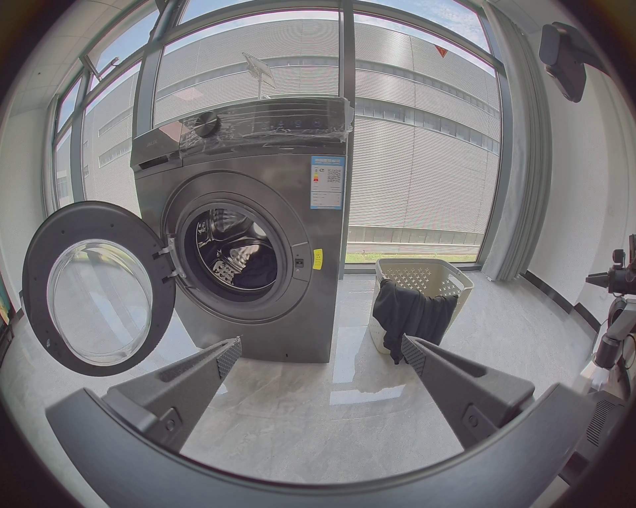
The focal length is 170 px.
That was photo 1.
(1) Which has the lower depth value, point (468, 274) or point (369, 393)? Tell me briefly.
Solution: Point (369, 393).
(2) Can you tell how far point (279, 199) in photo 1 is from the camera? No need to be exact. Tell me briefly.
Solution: Around 35 cm.
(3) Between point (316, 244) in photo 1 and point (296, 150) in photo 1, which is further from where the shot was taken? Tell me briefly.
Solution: The farther one is point (316, 244) in photo 1.
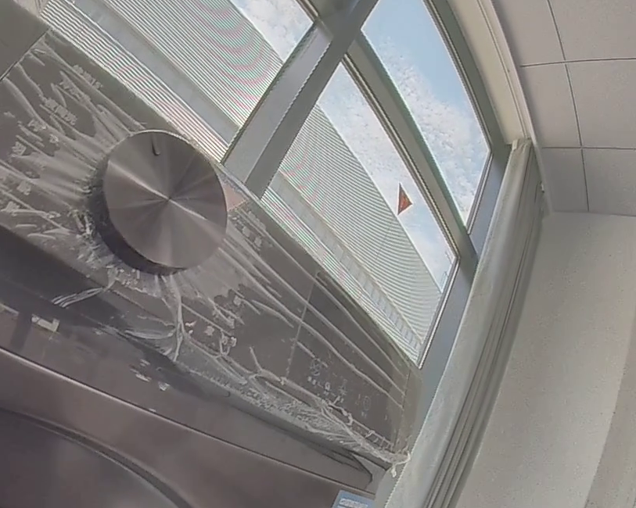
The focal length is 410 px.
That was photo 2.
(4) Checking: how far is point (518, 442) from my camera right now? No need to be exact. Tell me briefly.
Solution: 202 cm from the camera.
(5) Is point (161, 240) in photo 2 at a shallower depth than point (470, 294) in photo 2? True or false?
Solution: True
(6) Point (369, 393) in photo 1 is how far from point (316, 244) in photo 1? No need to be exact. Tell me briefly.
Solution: 56 cm or so.
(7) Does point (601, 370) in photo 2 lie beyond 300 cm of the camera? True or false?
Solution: False
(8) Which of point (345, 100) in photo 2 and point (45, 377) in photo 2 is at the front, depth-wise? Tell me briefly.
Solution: It's point (45, 377) in photo 2.
